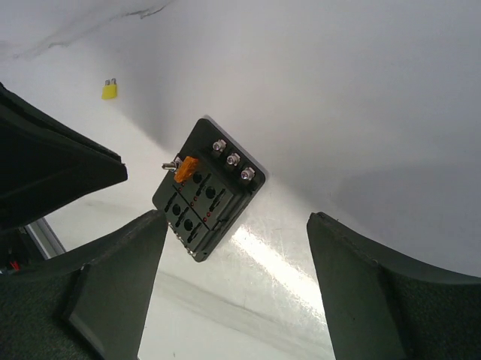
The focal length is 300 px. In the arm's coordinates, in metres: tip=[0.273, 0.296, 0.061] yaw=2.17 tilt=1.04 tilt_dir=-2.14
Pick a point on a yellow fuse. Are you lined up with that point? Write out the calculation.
Yellow fuse: pixel (109, 91)
Spot straight below the gripper: (276, 212)
Error right in the picture ≈ -0.180 m
Error up in the picture ≈ 0.113 m
Picture right, in the arm's axes = (cos(yaw), sin(yaw)) = (cos(2.17), sin(2.17)) = (-0.564, 0.826)
Picture up, in the arm's axes = (-sin(yaw), cos(yaw)) = (-0.826, -0.564)
Move = error right * picture right + error up * picture up = -0.180 * (-0.564, 0.826) + 0.113 * (-0.826, -0.564) = (0.008, -0.212) m
New position = tip + move = (0.273, 0.296) + (0.008, -0.212) = (0.281, 0.084) m
Length of the move = sqrt(0.008^2 + (-0.212)^2) = 0.212 m
Lined up (within 0.02 m)? 0.212 >= 0.02, so no
